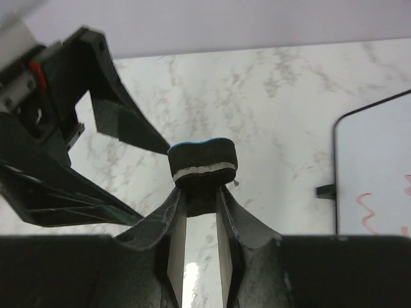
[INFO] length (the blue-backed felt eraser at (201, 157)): 3.6 cm
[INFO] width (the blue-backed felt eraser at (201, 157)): 2.6 cm
